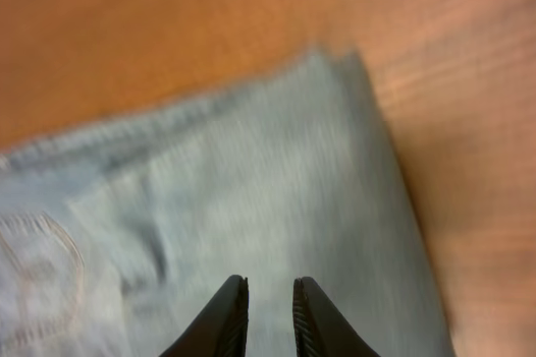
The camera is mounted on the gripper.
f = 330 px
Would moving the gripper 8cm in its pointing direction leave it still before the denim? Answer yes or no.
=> yes
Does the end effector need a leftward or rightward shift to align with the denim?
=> Left, as far as I can tell.
